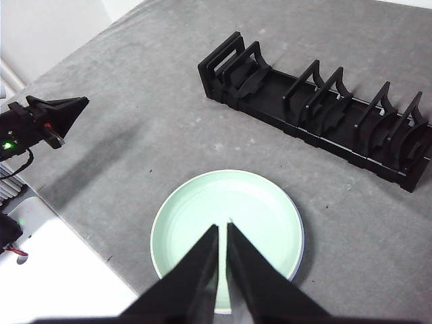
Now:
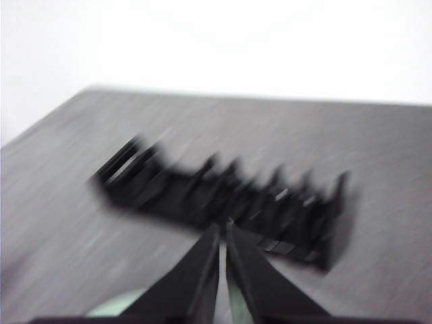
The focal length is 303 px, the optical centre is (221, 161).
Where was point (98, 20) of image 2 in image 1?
out of view
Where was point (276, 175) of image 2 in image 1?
[385, 91]
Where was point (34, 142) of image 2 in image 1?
[142, 20]
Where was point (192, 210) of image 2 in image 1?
[289, 111]
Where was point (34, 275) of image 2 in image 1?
[149, 139]
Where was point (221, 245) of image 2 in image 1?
[311, 147]
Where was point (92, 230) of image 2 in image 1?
[195, 112]
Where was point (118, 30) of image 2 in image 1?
out of view
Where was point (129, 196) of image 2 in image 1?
[231, 87]
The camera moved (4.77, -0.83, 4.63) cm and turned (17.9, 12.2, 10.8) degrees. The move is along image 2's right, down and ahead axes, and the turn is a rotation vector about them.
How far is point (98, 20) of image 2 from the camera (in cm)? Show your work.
Same point in image 1: out of view, so can't triangulate
Estimated depth ≈ 87.2 cm
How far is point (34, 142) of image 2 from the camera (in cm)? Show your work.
Same point in image 1: (142, 20)
Lens distortion: small
Corrected for the turn = (142, 20) rotated by (-17.9, -12.2, -10.8) degrees = (61, 139)
Disparity in x = 61 - 34 = 27 px
Pixels from centre = 61 - 221 = -160 px
Depth = (focal length × move right - pixels from centre × move ahead) / disparity = (303 × 4.77 - (-160) × 4.63) / 27 = (1445.31 - (-740.8)) / 27 = 2186.11 / 27 = 81.0 cm
